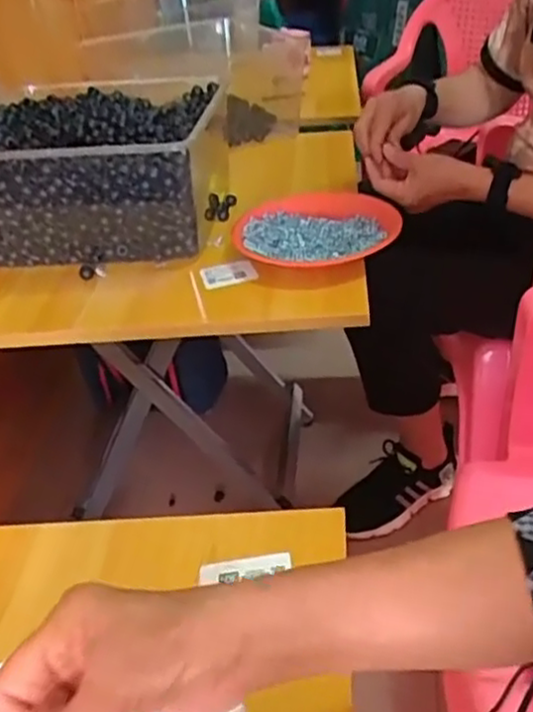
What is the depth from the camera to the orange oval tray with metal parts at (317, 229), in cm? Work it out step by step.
Opposite edges: (232, 239), (402, 218)
Actual span parallel to the image plane ~ 20.6 cm
Span in pixels = sqrt((402 - 232)**2 + (239 - 218)**2) = 171 px
Focal length ~ 700 px
Depth = focal length * actual span / span in pixels = 700 * 20.6 / 171 = 84.3 cm
